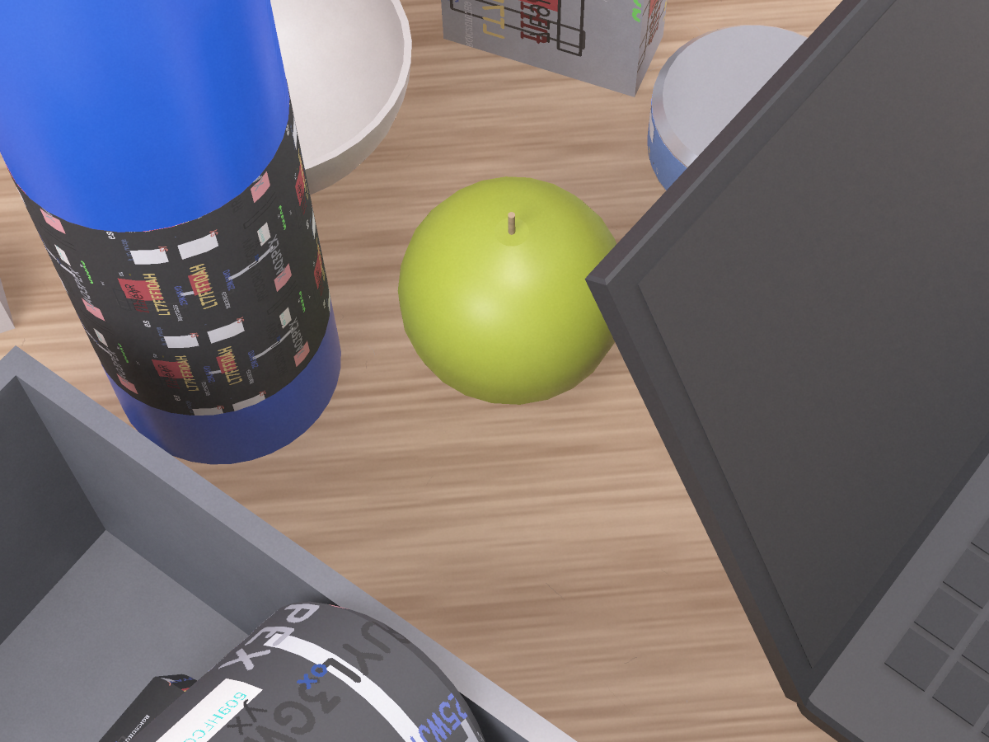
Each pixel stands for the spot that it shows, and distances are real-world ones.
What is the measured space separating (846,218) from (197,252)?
0.644ft

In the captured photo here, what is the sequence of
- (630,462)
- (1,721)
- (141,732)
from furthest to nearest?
(630,462), (1,721), (141,732)

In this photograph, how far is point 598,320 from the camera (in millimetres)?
554

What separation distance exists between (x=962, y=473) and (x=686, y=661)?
0.397 ft

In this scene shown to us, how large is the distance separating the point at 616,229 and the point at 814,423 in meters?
0.174

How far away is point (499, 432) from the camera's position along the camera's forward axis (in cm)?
59.6

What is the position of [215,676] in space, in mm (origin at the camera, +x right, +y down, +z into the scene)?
(-74, 81, 416)

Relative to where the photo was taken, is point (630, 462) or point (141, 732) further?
point (630, 462)

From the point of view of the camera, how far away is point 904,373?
1.706ft

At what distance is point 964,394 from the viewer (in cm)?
55.1

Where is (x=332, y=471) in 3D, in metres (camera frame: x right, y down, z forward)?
(-0.061, 0.038, 0.589)

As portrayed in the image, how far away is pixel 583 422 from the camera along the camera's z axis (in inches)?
23.52

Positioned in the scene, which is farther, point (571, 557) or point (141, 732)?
point (571, 557)

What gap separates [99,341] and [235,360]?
1.87 inches

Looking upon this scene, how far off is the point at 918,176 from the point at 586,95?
20.9cm

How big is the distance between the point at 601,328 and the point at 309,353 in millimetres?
105

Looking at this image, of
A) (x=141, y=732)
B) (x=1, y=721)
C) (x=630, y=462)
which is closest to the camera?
(x=141, y=732)

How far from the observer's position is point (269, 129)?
1.505 feet

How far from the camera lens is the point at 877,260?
1.616 feet

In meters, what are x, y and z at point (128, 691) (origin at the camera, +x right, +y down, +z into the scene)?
(-0.127, 0.111, 0.546)

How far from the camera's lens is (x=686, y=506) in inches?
22.82

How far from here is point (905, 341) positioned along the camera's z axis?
516 mm
